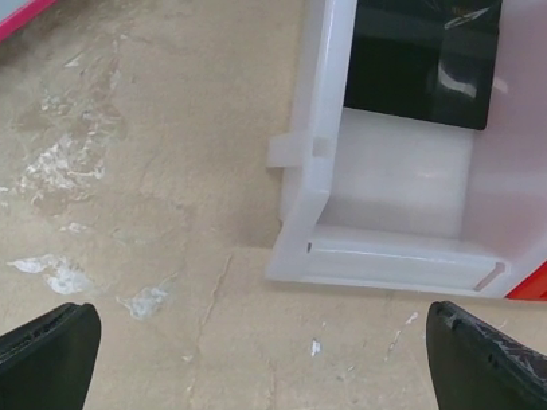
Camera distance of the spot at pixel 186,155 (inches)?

10.8 inches.

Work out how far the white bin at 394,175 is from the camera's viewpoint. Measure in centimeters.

29.4 centimeters.

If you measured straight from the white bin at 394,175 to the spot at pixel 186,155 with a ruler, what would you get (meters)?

0.105 meters.

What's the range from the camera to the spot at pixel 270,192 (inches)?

11.2 inches.

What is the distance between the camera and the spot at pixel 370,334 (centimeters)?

29.9 centimeters.

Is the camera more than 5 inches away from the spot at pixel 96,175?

Yes.

